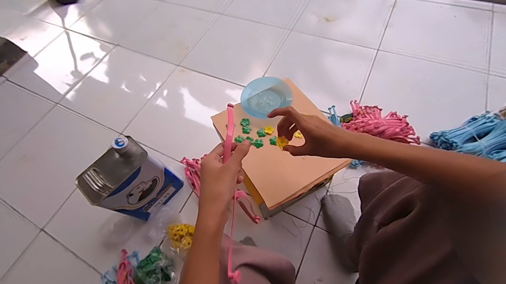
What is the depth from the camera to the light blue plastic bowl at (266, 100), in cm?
58.2
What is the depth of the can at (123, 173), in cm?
64.9
